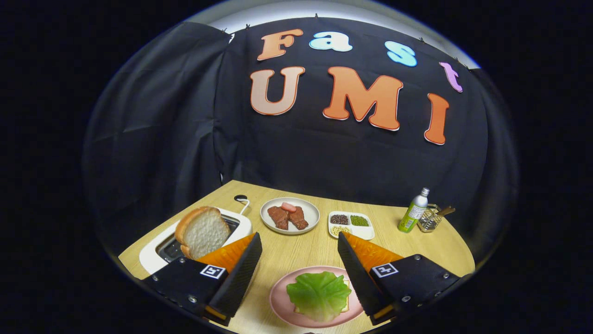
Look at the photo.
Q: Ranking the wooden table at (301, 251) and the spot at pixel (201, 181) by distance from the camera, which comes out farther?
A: the spot at pixel (201, 181)
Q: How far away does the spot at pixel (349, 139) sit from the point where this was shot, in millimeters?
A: 683 mm
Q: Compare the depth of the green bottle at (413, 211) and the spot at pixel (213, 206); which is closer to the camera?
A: the green bottle at (413, 211)
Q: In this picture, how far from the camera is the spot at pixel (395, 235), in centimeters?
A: 43.6 cm
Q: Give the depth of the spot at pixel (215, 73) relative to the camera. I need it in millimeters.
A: 662 mm
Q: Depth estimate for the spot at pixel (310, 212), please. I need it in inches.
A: 21.8 in
